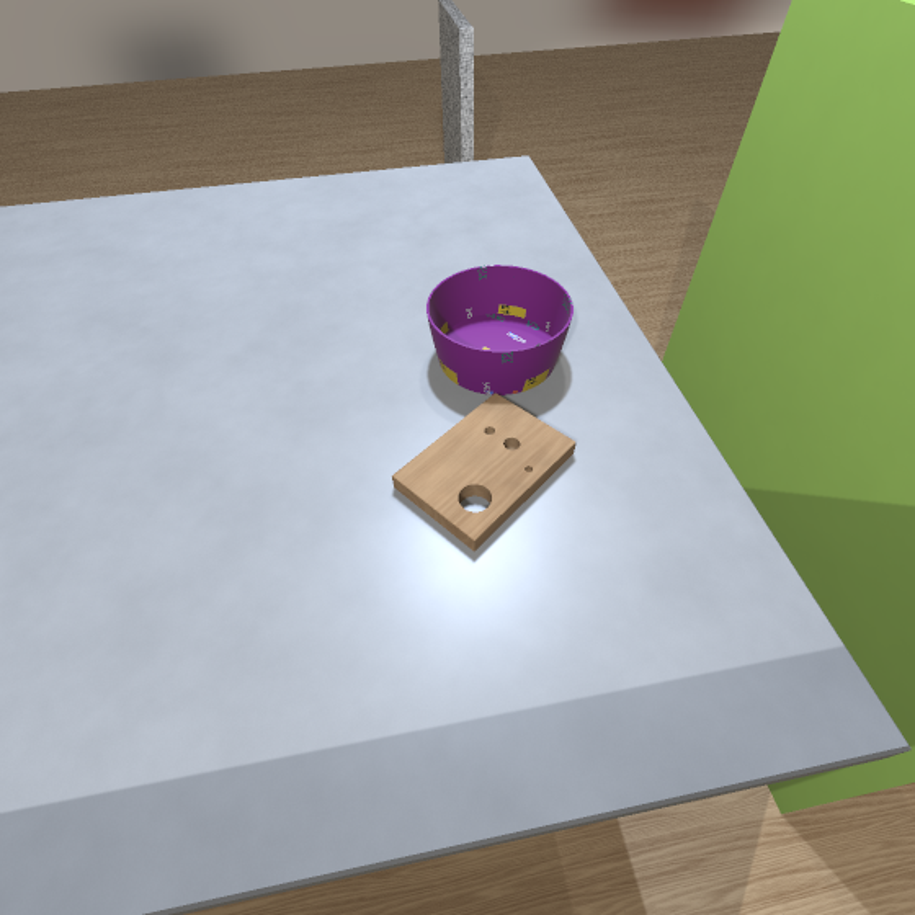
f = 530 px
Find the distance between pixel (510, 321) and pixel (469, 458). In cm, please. 17.7
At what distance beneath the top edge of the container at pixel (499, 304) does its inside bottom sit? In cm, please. 4.6
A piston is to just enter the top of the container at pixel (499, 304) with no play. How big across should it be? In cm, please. 11.6
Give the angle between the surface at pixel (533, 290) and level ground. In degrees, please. 83
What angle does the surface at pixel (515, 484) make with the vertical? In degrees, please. 89
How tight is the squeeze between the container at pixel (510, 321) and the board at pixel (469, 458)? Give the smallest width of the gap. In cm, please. 0.9
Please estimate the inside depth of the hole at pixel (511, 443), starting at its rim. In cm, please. 0.7
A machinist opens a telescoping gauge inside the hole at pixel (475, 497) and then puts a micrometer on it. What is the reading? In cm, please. 2.3
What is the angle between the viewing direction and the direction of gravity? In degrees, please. 39
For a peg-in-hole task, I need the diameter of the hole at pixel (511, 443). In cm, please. 1.2
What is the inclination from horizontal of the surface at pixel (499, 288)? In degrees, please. 82
